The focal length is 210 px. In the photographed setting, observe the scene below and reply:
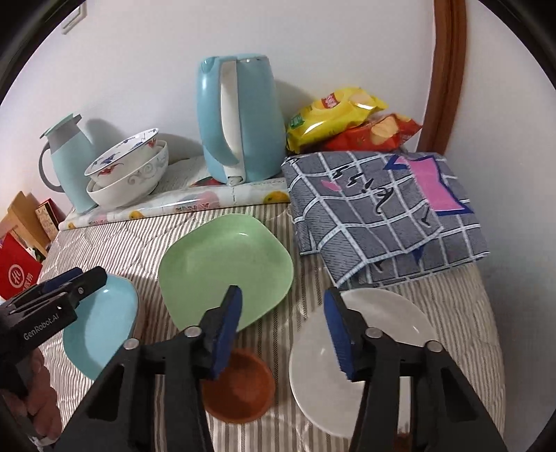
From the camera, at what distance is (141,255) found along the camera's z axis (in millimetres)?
273

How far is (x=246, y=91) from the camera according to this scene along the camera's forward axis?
0.236m

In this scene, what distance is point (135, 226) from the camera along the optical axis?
0.312m

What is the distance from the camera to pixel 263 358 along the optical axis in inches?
7.27

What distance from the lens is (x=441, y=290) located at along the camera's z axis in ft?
0.681

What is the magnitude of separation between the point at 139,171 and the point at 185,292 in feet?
0.719

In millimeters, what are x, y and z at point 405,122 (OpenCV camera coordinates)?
(191, -178, 257)

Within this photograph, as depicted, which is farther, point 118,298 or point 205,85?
point 118,298

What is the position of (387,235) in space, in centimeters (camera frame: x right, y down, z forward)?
(11.8, -0.1, 22.1)

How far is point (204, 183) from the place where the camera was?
14.23 inches

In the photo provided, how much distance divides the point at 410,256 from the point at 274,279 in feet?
0.550

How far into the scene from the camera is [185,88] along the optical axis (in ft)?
1.064

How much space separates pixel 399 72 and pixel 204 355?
534mm

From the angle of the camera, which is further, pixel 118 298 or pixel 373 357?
pixel 118 298

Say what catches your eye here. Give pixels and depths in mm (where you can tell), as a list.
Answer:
- folded checked cloth (382,216): 237 mm
- green plate (226,268): 252 mm
- small brown bowl (240,389): 161 mm
- white bowl (396,314): 157 mm
- blue plate (101,320)

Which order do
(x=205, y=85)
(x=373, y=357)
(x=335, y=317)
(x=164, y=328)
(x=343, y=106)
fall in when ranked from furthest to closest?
(x=343, y=106) > (x=164, y=328) > (x=205, y=85) > (x=335, y=317) > (x=373, y=357)

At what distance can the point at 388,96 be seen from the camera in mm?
351

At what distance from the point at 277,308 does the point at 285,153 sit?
245mm
